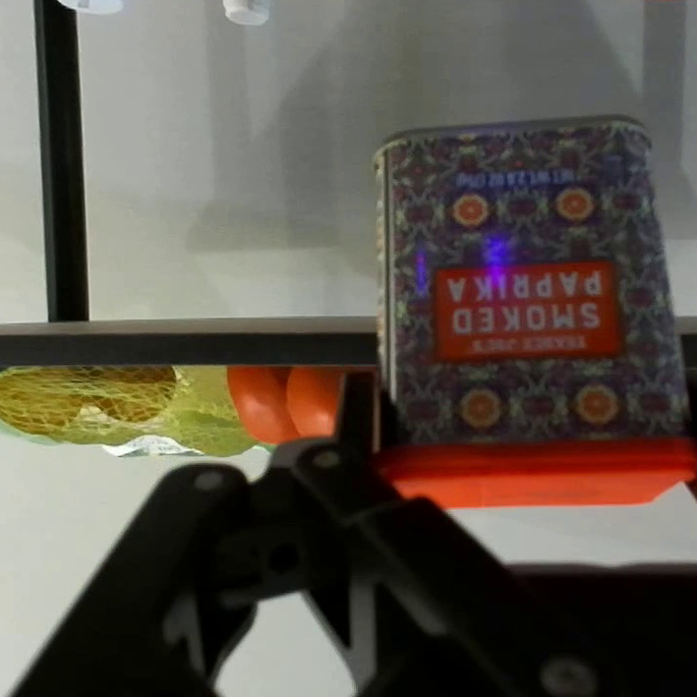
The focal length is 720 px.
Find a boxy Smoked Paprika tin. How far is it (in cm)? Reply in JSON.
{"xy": [529, 344], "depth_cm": 14.2}
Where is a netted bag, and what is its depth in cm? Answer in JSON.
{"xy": [74, 405], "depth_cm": 39.2}
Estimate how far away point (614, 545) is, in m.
0.663
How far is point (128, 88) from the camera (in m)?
0.659
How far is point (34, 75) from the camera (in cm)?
67.2
